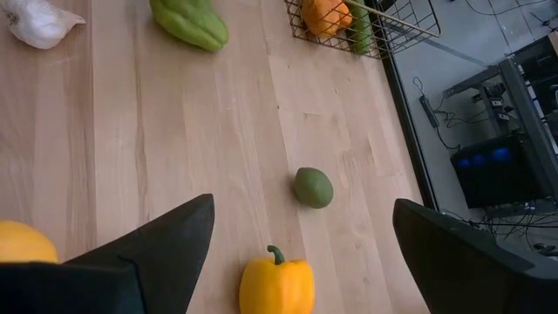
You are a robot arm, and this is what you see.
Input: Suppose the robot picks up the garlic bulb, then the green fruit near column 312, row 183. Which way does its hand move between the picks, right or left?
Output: Right
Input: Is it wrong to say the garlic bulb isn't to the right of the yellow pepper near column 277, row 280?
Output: No
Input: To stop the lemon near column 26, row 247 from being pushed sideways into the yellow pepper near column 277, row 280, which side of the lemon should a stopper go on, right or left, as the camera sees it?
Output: Right
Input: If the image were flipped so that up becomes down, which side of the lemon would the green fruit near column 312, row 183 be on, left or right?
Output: Right
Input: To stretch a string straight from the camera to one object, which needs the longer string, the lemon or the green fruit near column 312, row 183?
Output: The green fruit
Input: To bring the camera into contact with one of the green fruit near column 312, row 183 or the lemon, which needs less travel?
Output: The lemon
